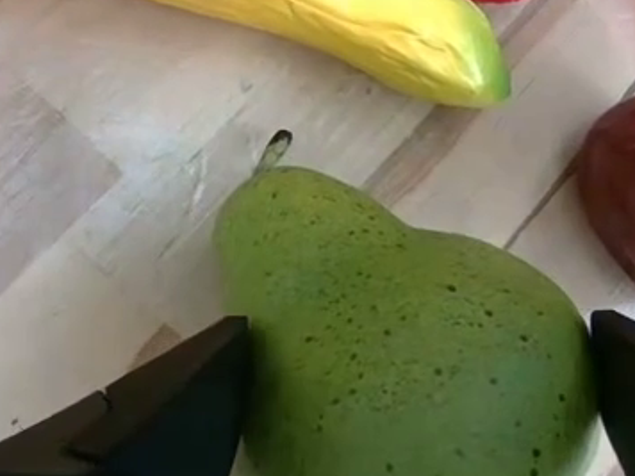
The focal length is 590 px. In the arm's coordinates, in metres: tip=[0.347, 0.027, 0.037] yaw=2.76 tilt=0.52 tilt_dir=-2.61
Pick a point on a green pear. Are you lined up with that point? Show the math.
Green pear: at (407, 398)
Spot straight below the gripper: (433, 347)
Offset right in the image ≈ -0.013 m
Offset up in the image ≈ -0.005 m
Image right, in the arm's axes = (cos(yaw), sin(yaw)) = (cos(2.76), sin(2.76)) = (-0.928, 0.372)
Image up, in the arm's axes = (-sin(yaw), cos(yaw)) = (-0.372, -0.928)
Move = offset right · image right + offset up · image up = -0.013 · (-0.928, 0.372) + (-0.005) · (-0.372, -0.928) = (0.014, 0.000) m
Target = tip + move = (0.347, 0.027) + (0.014, 0.000) = (0.361, 0.027) m
Distance to move = √(0.014² + 0.000²) = 0.014 m
Lined up (within 0.02 m)? 0.014 < 0.02, so yes
